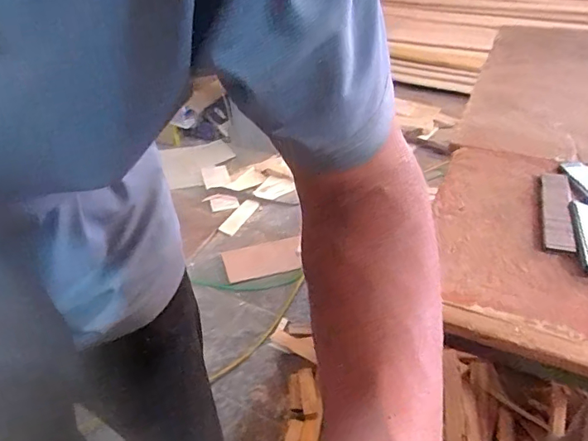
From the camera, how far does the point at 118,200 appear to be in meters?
0.41

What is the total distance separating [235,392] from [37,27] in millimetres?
1124

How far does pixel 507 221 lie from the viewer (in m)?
0.48

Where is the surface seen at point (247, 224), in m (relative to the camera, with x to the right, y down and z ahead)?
(-0.171, 0.017, 1.751)

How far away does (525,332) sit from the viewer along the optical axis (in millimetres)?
365

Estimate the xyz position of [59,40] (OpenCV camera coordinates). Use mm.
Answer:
(-99, -75, 205)

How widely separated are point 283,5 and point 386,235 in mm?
133

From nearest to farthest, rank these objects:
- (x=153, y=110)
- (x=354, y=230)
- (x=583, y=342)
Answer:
(x=153, y=110) < (x=354, y=230) < (x=583, y=342)

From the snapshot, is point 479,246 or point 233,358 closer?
point 479,246

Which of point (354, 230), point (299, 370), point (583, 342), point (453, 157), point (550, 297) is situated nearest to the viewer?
point (354, 230)

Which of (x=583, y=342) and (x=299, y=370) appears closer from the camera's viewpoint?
(x=583, y=342)

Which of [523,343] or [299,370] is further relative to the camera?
[299,370]

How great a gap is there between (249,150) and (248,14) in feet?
6.09

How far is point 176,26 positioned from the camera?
0.21 meters

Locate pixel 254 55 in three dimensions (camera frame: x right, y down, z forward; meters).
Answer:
(-0.019, -0.075, 0.229)

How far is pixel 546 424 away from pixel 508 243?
2.460 ft

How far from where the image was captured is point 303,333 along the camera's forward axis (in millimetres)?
1339

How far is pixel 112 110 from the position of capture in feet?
0.78

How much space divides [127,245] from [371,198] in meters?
0.25

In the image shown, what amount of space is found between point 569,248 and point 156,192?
37.1cm

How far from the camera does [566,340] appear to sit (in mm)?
360

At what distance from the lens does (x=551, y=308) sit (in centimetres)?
38.6

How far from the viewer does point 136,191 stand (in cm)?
42.7
